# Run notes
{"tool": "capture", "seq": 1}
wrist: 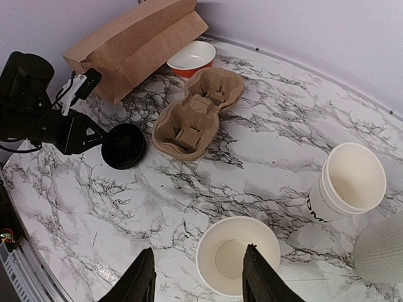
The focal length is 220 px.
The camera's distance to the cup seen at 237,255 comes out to 11.7 inches.
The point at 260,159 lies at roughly 14.7 inches from the camera.
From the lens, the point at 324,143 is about 14.5 inches away.
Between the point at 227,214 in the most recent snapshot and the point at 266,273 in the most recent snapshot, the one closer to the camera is the point at 266,273 in the most recent snapshot.
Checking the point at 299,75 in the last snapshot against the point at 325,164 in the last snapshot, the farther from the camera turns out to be the point at 299,75 in the last snapshot.
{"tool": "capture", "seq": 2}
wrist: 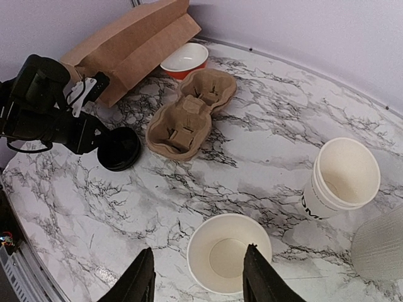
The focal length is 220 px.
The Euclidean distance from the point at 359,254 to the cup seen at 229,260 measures 8.0 inches.
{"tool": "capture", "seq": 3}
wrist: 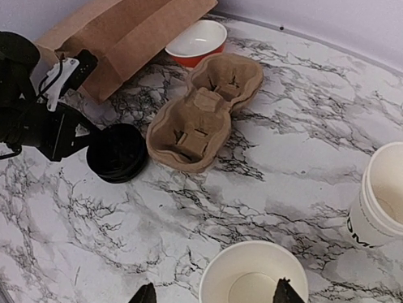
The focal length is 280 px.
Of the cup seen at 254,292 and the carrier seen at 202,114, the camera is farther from the carrier.
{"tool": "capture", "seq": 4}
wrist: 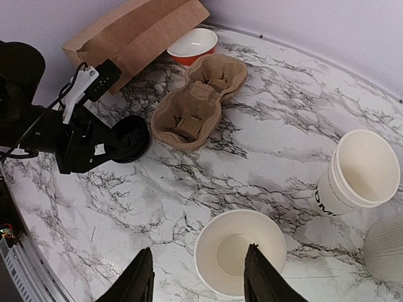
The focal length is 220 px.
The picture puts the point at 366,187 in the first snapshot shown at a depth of 8.6 inches.
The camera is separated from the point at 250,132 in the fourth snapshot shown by 14.6 inches.
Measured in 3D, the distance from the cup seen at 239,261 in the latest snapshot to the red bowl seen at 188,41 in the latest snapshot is 18.4 inches.
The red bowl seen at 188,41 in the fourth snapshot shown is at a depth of 18.7 inches.
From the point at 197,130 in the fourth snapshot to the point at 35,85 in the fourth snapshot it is 10.5 inches.
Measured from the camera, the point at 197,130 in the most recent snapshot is 14.7 inches away.
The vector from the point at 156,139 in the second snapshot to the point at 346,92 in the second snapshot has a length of 17.6 inches.
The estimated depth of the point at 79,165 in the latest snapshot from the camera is 9.8 inches.
